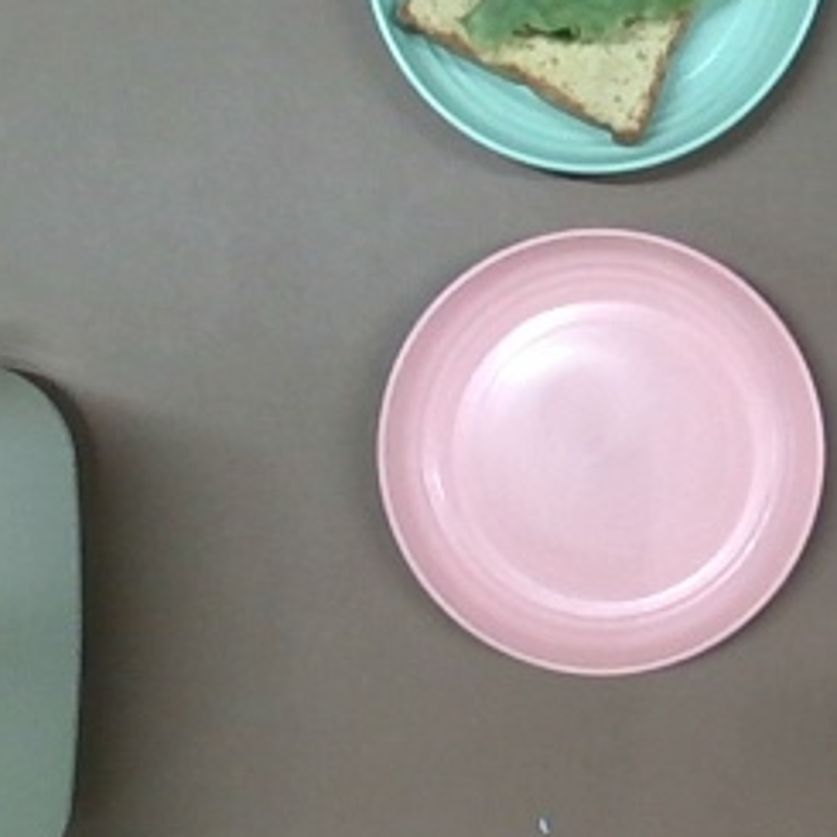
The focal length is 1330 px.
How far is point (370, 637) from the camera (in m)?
0.627
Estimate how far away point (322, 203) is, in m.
0.599
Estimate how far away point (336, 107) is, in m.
0.593
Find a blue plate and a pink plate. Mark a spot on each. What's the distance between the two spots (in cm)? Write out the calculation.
Blue plate: at (739, 46), depth ~ 57.0 cm
Pink plate: at (602, 411), depth ~ 60.5 cm
Offset across the image ~ 16.6 cm
Depth offset = 60.5 - 57.0 = 3.5 cm
Total distance = sqrt(offset across the image**2 + depth offset**2) = sqrt(16.6**2 + 3.5**2) = 17.0 cm
